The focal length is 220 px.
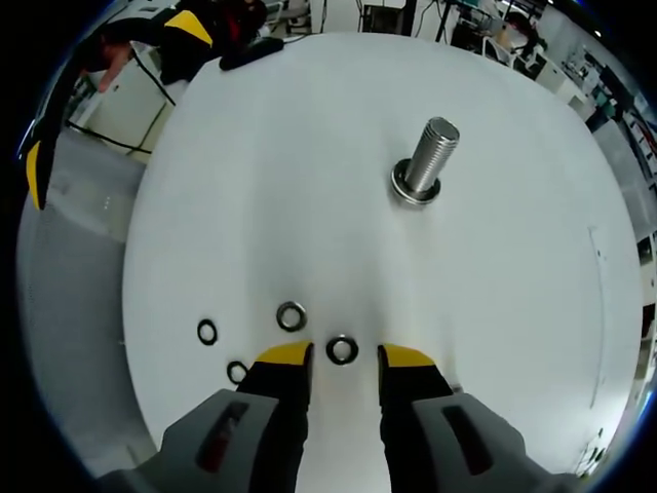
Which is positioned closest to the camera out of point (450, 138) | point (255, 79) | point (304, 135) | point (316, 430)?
point (450, 138)

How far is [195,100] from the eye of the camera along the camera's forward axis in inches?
7.95

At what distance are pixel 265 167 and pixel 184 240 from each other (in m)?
0.09

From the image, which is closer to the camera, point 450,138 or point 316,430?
point 450,138

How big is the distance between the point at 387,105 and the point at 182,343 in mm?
278

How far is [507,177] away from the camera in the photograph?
0.16 metres

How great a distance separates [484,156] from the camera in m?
0.16

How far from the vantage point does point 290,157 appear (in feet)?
0.53

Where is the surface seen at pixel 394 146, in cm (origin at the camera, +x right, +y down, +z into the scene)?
(4.9, -8.7, 16.2)

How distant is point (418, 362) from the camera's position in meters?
0.09

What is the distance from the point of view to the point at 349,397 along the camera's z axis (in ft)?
0.37

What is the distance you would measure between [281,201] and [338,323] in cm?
9.1

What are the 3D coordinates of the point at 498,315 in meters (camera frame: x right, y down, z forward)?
(0.120, 0.048, 0.123)

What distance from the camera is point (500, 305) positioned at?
0.12 m

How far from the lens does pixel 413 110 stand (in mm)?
177

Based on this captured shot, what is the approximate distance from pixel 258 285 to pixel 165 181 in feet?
0.51

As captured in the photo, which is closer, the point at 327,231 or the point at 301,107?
the point at 327,231

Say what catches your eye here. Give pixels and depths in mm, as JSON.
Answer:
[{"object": "white table", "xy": [309, 154], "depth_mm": 161}, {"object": "upright grey steel bolt", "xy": [426, 158], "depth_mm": 104}]
